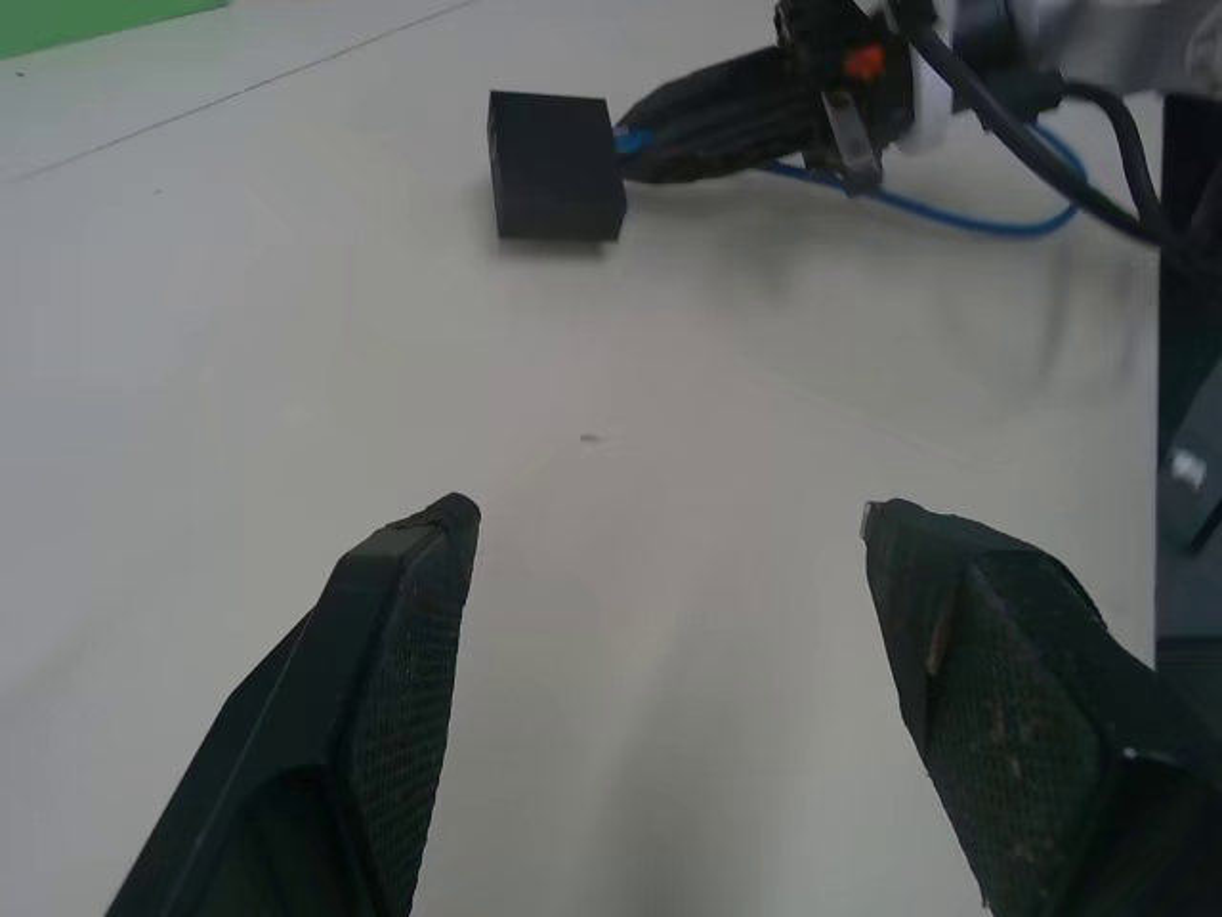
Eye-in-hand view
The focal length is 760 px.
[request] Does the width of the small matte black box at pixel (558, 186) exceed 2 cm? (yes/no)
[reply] Yes.
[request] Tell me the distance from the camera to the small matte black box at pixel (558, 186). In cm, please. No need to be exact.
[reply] 26 cm.
